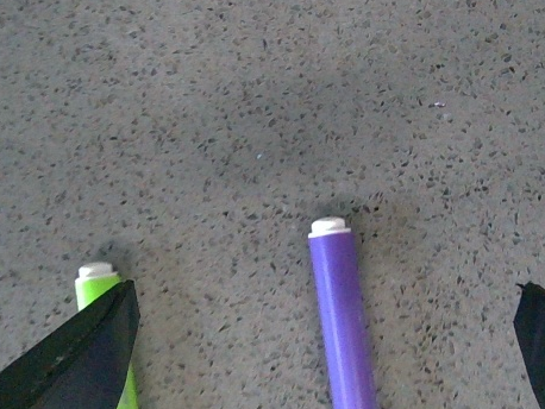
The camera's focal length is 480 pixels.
Operator: Depth reading at the purple pen seen at <345, 350>? Tell me briefly.
Robot: Roughly 16 centimetres from the viewpoint.
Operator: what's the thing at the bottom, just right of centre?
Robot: It's a purple marker or pen with a white end.
Operator: What is the distance between the camera and pixel <282, 357>? Tell me briefly.
Robot: Roughly 17 centimetres.
Operator: Find the depth of pixel <295, 294>. Tell me briefly.
Robot: It's about 17 centimetres away.
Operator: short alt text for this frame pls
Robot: Two markers on speckled grey floor
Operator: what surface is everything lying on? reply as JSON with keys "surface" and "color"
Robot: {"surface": "speckled, concrete-like", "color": "grey"}
Operator: Tell me how far it is between pixel <486, 65> and the purple pen seen at <345, 350>. Tell me briefly.
Robot: Straight line: 11 centimetres.
